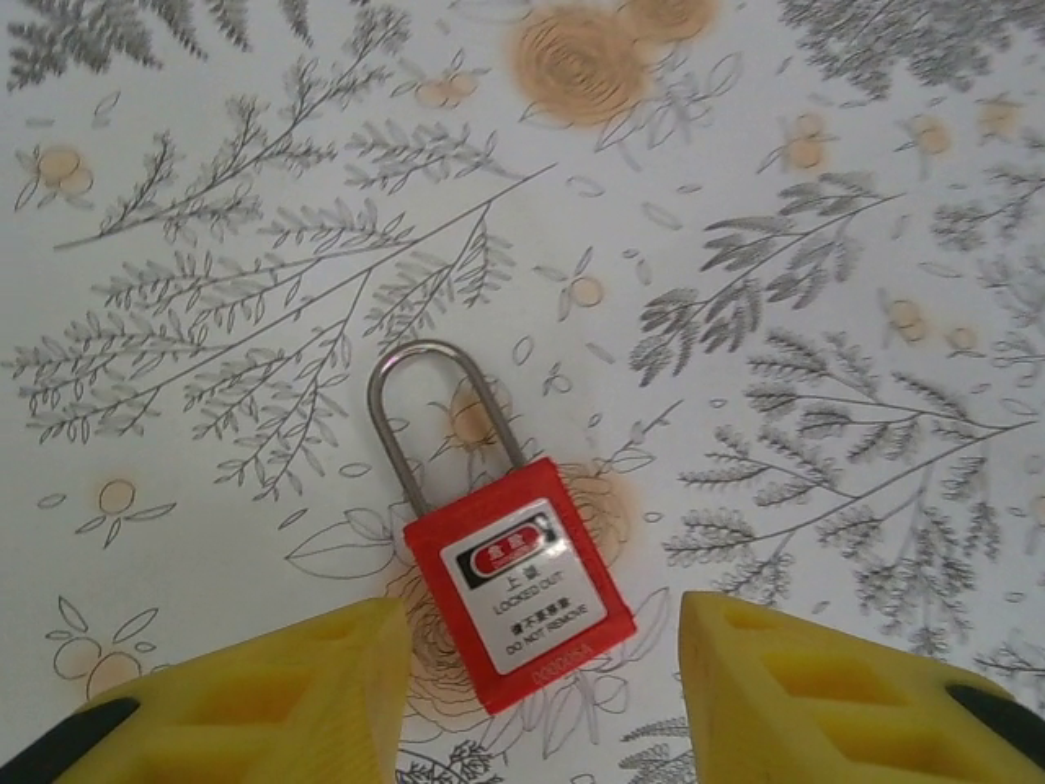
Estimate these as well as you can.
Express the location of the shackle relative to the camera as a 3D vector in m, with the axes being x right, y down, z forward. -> -0.028, -0.012, 0.162
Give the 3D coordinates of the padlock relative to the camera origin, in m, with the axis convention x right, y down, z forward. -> 0.001, 0.047, 0.141
